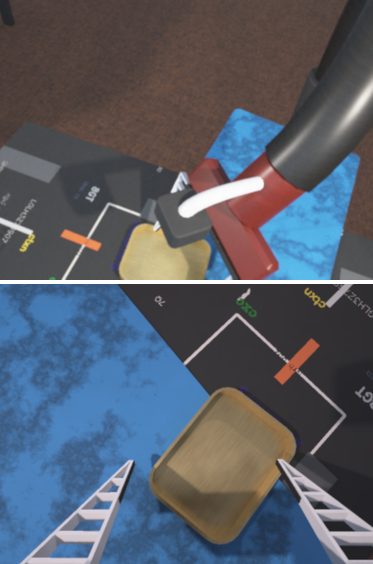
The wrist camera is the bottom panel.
i need the depth for the tray near column 222, row 465
No need to be exact. Tell me briefly.
=> It's roughly 0.17 m from the lens.
Camera-to-point at column 201, row 352 range? No need to be exact. Tell me briefly.
=> That's 0.19 m.
Find the depth of the point at column 99, row 408. No need to be exact. Tell me briefly.
=> That's 0.18 m.
